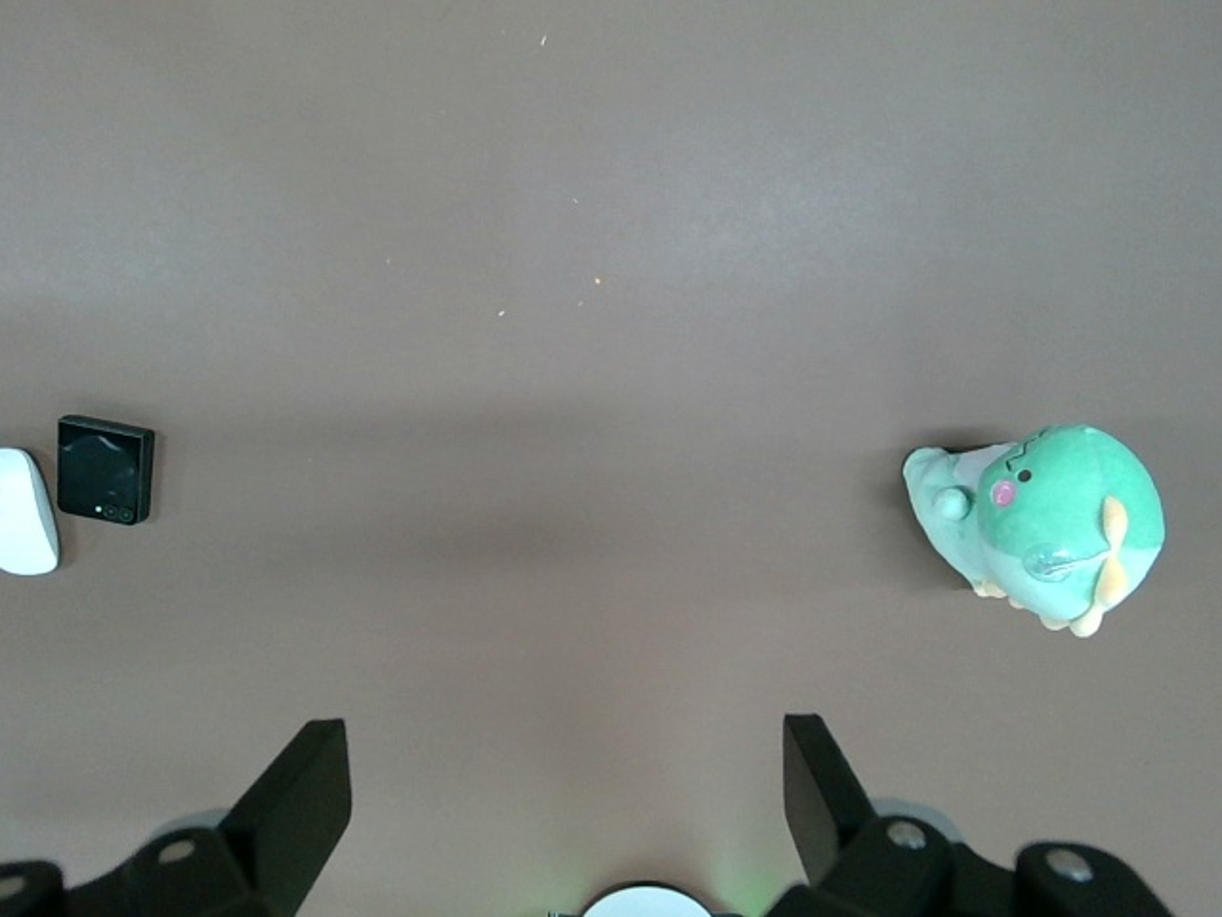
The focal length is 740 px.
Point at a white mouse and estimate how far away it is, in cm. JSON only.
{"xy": [27, 520], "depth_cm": 62.3}
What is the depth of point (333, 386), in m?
0.608
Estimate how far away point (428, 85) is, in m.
0.555
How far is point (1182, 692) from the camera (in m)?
0.641
